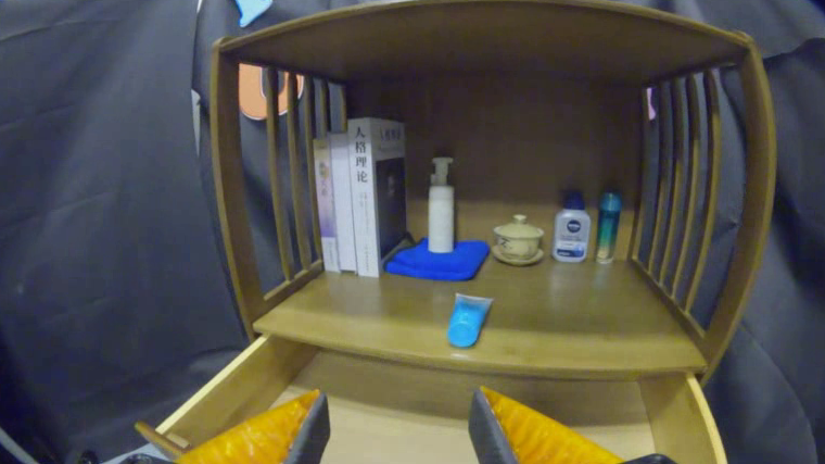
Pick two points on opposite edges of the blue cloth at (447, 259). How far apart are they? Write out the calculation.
Actual size ≈ 14.5 cm
Edge pixels: (392, 257), (483, 261)
Size in pixels = √((483 − 392)² + (261 − 257)²) = 91 px
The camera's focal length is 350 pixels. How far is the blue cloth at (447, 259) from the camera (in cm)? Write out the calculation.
Distance from the camera = focal length × actual size ÷ size in pixels = 350 × 14.5 ÷ 91 = 55.8 cm
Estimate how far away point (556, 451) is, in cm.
8.5
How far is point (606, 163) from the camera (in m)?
0.515
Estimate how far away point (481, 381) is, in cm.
44.5
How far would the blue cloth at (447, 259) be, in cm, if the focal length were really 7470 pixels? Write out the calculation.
Distance from the camera = focal length × actual size ÷ size in pixels = 7470 × 14.5 ÷ 91 = 1190.3 cm
